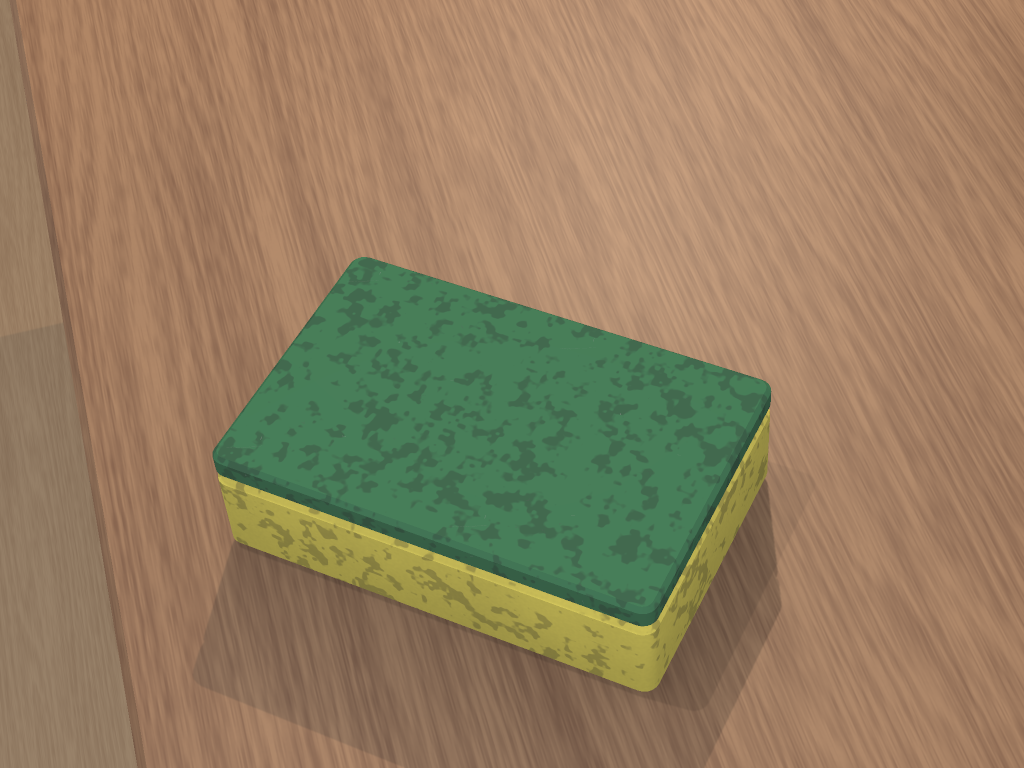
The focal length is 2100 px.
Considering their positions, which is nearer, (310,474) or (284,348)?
(310,474)

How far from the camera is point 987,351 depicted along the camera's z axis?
0.475 meters

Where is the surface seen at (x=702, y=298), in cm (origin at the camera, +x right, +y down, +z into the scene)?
(4.5, -2.0, 49.1)

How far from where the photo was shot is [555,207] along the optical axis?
0.515 m

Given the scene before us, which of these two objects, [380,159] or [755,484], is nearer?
[755,484]

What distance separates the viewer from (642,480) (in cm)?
41.8

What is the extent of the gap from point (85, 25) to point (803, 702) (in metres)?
0.285

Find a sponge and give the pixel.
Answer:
(499,468)

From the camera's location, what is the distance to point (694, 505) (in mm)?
413

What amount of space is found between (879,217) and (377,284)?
128mm

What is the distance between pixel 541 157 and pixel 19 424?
1.000 metres

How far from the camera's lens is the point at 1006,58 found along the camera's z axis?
0.542m

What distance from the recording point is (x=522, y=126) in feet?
1.756

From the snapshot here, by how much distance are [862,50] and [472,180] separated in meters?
0.110

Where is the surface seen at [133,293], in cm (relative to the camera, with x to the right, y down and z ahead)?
(-9.1, -2.2, 50.4)

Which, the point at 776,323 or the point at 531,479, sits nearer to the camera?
the point at 531,479

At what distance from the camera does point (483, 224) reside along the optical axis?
512 mm

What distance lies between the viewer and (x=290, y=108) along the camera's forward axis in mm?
545
